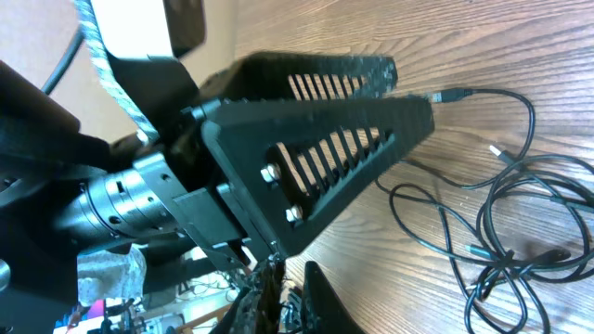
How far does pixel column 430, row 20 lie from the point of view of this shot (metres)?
Roughly 0.404 m from the viewpoint.
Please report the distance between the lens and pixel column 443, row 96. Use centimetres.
Roughly 38.9 cm.
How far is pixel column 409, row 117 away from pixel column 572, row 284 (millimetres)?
The distance is about 319 mm.
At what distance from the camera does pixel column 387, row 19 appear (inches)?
I'd say 18.1 in.
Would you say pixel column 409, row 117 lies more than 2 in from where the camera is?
yes
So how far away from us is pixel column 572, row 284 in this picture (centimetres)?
Roughly 29.2 cm.
